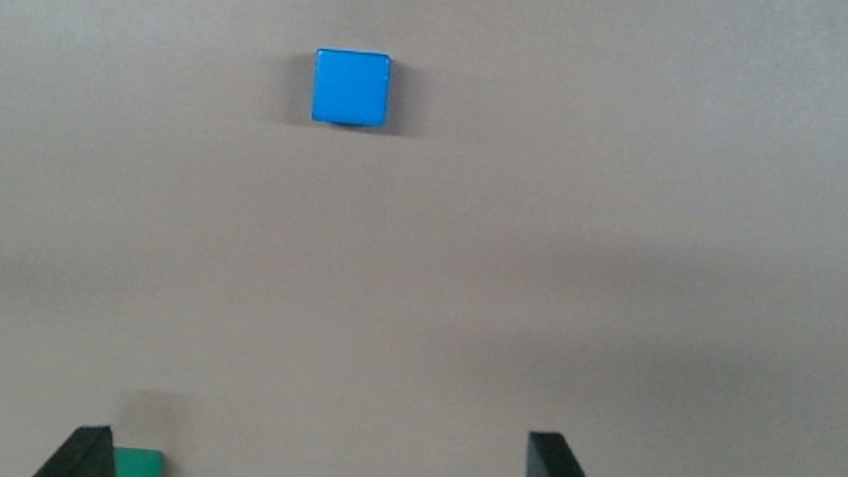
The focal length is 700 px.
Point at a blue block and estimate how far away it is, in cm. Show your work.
Location: (352, 80)
Edges: (347, 123), (354, 51)
Apparent span = √((354 - 347)² + (123 - 51)²) = 72 px
Actual span ≈ 4.9 cm
Distance from the camera = focal length · actual span / apparent span = 700 · 4.9 / 72 = 47.6 cm
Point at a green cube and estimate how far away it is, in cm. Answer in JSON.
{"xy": [138, 467], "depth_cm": 55.8}
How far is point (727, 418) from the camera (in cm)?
56.2
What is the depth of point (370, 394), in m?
0.568
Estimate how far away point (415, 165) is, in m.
0.536
